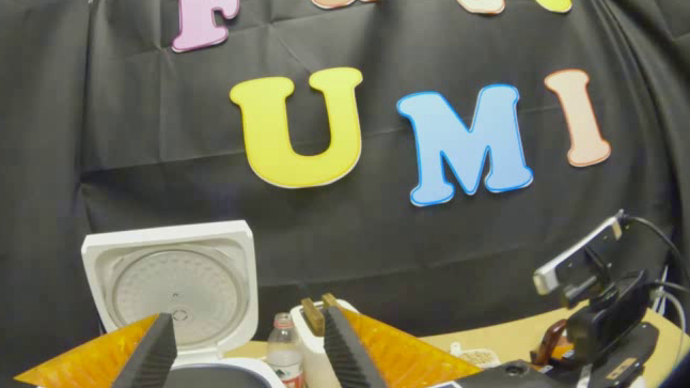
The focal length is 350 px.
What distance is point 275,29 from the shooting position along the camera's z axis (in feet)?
2.835

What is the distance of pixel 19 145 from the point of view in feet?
1.908

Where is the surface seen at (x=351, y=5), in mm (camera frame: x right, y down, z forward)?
(57, -608, 860)

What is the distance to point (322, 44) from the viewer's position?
86.5cm

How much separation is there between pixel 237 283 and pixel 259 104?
0.567 m

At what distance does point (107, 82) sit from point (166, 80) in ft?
0.749

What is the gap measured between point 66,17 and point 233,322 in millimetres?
1199

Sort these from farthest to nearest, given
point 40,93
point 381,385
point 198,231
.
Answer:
point 40,93, point 198,231, point 381,385

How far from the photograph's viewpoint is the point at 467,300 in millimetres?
890

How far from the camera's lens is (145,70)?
848mm

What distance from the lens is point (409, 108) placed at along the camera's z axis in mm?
864

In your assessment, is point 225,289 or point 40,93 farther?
point 40,93

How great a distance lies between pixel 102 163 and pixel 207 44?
1.752 feet

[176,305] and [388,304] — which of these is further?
[388,304]

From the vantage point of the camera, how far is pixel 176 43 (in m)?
0.858

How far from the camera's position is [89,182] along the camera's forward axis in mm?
832

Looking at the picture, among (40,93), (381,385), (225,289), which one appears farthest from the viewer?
(40,93)

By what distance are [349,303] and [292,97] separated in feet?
2.106

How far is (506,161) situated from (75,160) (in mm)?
1264

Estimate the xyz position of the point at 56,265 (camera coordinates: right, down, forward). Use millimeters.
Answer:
(-774, 261, 682)

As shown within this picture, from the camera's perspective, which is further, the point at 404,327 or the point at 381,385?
the point at 404,327

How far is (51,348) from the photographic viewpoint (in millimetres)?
592

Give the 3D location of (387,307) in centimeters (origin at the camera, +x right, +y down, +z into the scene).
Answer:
(13.1, 34.8, 89.1)
